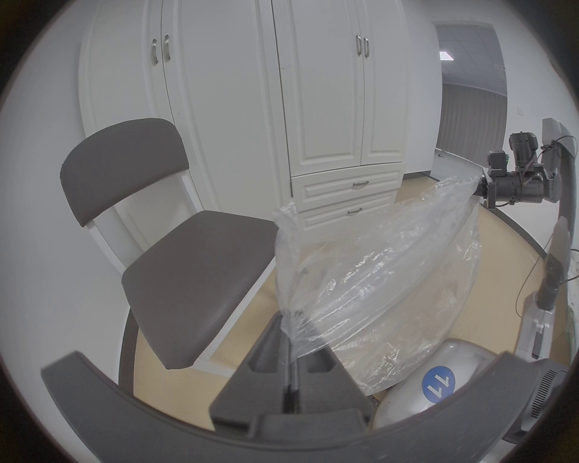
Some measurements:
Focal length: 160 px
the surface at <261, 130> observed depth: 0.521 metres
straight-line distance the surface at <245, 95> to the surface at <210, 309>: 0.641 metres
relative depth the surface at <280, 189> wrt the surface at <210, 309>: 0.463 metres
depth of the surface at <245, 95>: 0.426 metres
